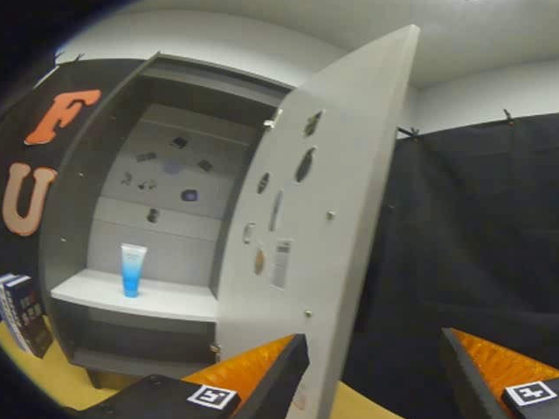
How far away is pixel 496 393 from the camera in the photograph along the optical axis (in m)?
0.053

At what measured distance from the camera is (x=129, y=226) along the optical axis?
744 millimetres

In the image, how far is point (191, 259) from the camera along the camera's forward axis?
0.806 meters

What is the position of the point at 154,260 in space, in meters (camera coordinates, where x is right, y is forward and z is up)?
(-0.374, 0.765, -0.150)

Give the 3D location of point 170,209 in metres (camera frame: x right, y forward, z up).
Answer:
(-0.323, 0.800, 0.009)

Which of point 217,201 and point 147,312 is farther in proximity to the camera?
point 217,201

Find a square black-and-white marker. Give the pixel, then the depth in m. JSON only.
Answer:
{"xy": [211, 396], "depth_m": 0.073}

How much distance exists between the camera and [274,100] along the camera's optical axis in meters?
0.658

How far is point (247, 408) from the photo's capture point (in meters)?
0.071

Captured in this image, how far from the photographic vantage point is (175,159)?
809mm

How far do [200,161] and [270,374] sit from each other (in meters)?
0.813

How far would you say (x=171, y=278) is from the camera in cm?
78.1

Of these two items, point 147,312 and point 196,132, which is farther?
point 196,132

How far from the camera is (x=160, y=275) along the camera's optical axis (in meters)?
0.768

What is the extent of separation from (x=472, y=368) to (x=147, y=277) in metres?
0.835

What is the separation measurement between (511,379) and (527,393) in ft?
0.057

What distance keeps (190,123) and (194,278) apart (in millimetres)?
518
